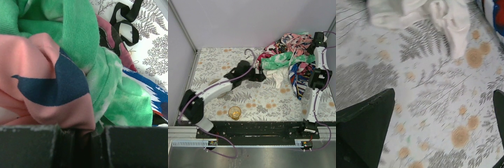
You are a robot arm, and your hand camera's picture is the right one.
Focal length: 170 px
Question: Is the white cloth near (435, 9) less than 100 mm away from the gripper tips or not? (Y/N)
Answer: N.

